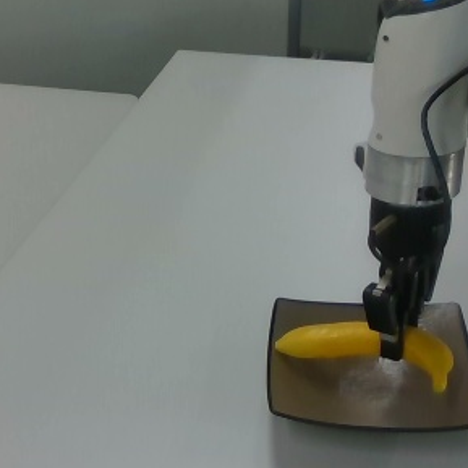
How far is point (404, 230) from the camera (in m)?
0.934
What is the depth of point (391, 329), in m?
0.975
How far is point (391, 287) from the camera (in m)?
0.977
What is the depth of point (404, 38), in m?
0.849
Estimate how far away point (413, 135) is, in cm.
88.3
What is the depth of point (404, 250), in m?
0.943
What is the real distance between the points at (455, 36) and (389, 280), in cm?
23.5
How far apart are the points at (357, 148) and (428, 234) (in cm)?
12.6
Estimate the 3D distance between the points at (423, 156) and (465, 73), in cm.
7.8
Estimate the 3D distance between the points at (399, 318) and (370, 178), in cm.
14.8
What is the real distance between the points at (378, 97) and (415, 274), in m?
0.182
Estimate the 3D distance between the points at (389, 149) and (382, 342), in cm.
21.2
